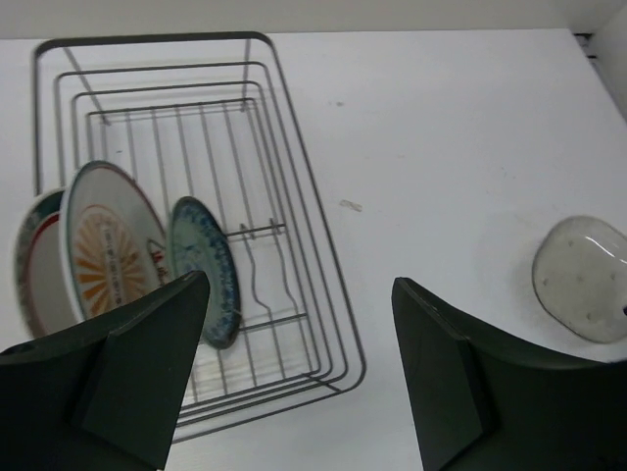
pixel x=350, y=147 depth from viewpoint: 54.7 cm
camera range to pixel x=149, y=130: 49.9 cm
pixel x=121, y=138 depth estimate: 48.7 cm
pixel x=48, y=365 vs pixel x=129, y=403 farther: pixel x=129, y=403
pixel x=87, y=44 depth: 40.6 cm
